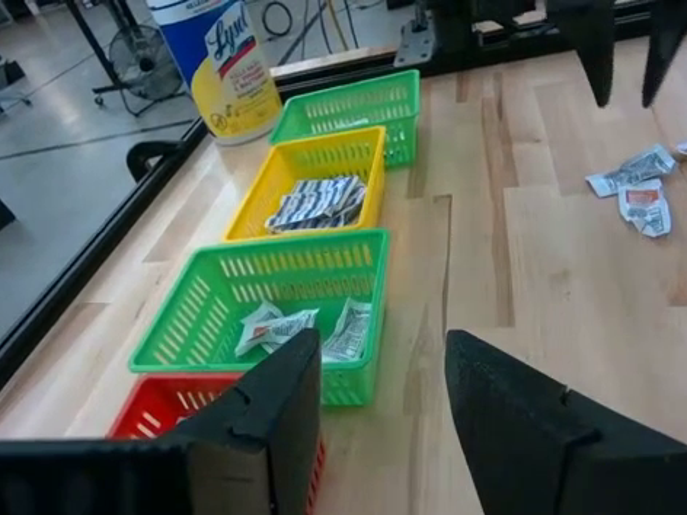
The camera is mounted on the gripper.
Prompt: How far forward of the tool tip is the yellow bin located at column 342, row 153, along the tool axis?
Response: 0.369 m

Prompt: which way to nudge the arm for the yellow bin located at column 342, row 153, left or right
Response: left

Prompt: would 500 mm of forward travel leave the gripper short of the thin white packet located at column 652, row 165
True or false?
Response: false

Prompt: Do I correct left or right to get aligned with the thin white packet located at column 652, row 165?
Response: right

